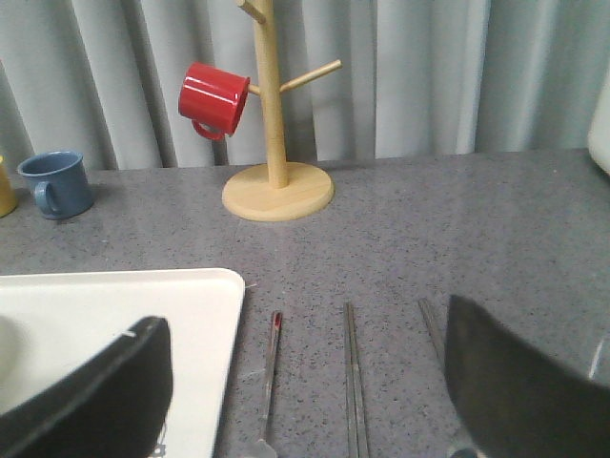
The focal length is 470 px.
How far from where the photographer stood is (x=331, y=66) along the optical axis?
535 mm

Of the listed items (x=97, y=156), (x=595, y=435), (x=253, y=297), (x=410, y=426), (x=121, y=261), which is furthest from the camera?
(x=97, y=156)

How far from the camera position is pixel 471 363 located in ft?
0.332

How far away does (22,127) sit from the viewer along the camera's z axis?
2.330 ft

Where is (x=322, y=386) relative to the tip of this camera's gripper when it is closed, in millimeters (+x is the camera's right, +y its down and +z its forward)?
(13, 96, 241)

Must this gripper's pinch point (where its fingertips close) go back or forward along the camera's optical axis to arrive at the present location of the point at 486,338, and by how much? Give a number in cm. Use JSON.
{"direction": "back", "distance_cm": 2.1}

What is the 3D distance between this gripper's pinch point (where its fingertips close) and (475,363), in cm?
3.8

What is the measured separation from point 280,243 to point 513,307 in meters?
0.242

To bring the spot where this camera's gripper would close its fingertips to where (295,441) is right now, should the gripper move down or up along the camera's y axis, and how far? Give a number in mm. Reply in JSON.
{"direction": "down", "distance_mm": 120}

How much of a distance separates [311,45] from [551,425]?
0.613m

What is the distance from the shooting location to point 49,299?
462 mm

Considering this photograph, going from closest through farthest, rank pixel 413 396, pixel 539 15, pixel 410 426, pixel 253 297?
1. pixel 410 426
2. pixel 413 396
3. pixel 253 297
4. pixel 539 15

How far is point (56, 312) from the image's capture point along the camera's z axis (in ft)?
1.462

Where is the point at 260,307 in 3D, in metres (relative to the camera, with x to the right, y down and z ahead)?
(-0.039, 0.083, 0.437)

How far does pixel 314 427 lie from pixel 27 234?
1.436 ft

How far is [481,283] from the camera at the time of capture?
447 mm

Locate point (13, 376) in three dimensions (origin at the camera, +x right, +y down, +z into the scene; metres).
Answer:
(-0.233, 0.128, 0.382)

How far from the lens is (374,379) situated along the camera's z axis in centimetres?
36.1

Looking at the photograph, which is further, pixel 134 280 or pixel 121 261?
pixel 121 261

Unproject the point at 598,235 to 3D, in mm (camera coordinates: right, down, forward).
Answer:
(315, 18, 504)

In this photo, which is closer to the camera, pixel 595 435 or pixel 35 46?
pixel 595 435

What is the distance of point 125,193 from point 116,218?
0.068 metres

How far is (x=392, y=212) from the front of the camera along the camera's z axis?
1.866 feet

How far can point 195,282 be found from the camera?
0.470 m

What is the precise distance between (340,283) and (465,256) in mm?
136

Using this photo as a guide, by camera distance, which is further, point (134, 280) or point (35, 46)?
point (35, 46)
